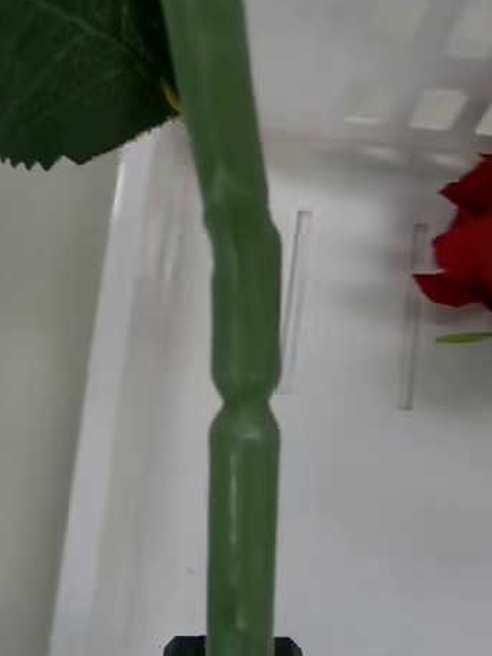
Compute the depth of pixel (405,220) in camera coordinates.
approx. 23.3 cm
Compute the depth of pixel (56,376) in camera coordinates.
approx. 23.0 cm
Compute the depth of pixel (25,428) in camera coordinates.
approx. 22.7 cm
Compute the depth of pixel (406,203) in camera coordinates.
approx. 23.3 cm
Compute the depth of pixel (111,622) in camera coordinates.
approx. 21.4 cm
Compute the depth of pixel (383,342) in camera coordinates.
approx. 22.7 cm
